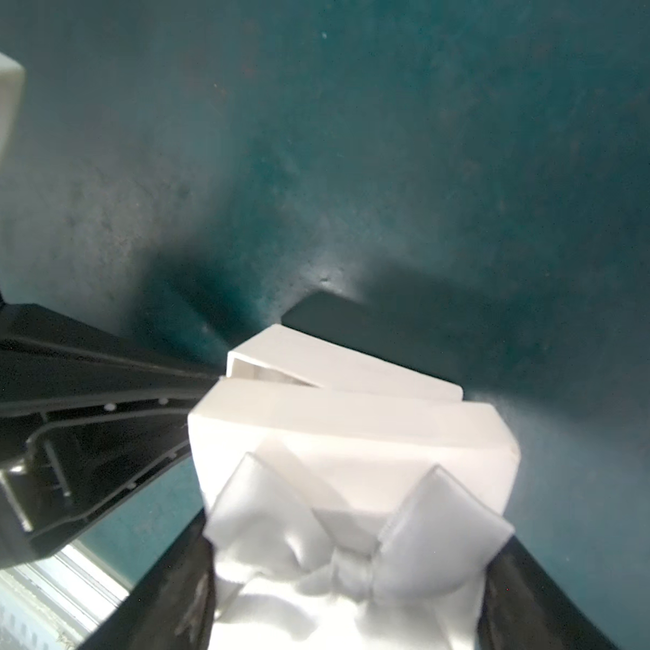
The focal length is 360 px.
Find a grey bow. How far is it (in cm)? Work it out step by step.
Pixel: (441, 538)
Edge pixels: (210, 541), (490, 559)
Span in the image = √((490 - 210)² + (559 - 541)²) = 281 px
Actual span ≈ 5.6 cm
Distance from the camera = focal length × actual span / span in the image = 360 × 5.6 / 281 = 7.2 cm
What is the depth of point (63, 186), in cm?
16.3
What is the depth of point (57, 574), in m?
0.240
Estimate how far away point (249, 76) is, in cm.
12.5
